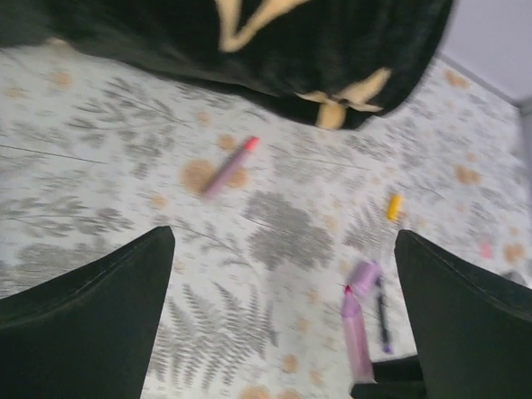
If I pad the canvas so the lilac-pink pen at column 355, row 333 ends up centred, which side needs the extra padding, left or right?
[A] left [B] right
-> [B]
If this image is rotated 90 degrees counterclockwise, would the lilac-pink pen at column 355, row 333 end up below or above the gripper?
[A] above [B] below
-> [A]
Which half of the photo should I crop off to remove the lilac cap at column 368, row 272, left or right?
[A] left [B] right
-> [B]
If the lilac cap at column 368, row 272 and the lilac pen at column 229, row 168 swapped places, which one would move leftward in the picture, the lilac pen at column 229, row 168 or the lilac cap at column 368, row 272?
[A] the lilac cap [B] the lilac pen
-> [A]
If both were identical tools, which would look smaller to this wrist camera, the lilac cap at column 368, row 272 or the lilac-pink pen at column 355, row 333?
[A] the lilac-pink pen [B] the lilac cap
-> [B]
